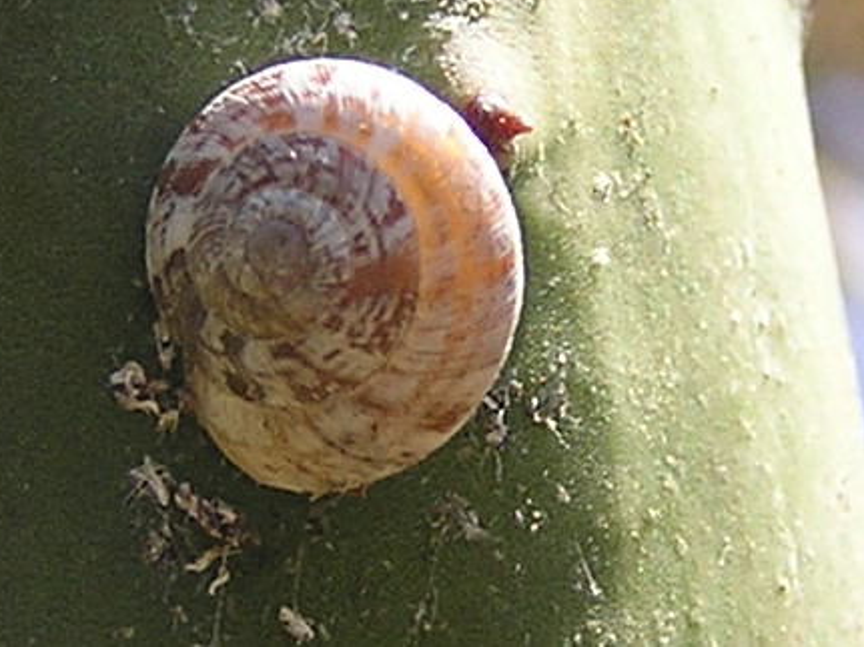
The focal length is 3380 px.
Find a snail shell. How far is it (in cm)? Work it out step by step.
Location: (333, 271)
Opposite edges: (317, 59), (349, 487)
Apparent size = √((349 - 317)² + (487 - 59)²) = 429 px
Physical size ≈ 1.6 cm
Depth = focal length · physical size / apparent size = 3380 · 1.6 / 429 = 12.6 cm
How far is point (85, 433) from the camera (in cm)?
12.1
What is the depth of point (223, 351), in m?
0.124
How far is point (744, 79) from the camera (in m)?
0.141
